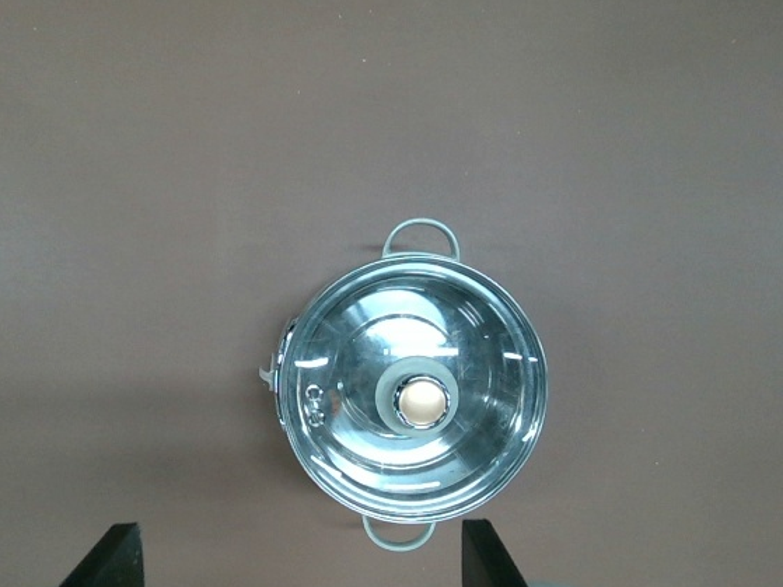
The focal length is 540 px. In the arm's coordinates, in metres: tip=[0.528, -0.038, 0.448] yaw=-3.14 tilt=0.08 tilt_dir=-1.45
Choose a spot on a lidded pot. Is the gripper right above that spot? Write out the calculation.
Lidded pot: at (412, 394)
Spot straight below the gripper: (327, 383)
Offset right in the picture ≈ 0.069 m
Offset up in the picture ≈ 0.002 m
Picture right, in the arm's axes = (cos(yaw), sin(yaw)) = (cos(-3.14), sin(-3.14)) = (-1.000, -0.002)
Picture up, in the arm's axes = (-sin(yaw), cos(yaw)) = (0.002, -1.000)
Move = offset right × picture right + offset up × picture up = 0.069 × (-1.000, -0.002) + 0.002 × (0.002, -1.000) = (-0.069, -0.002) m
Target = tip + move = (0.528, -0.038) + (-0.069, -0.002) = (0.459, -0.040) m
Distance to move = √((-0.069)² + (-0.002)²) = 0.069 m
Lined up (within 0.02 m)? 0.069 ≥ 0.02, so no
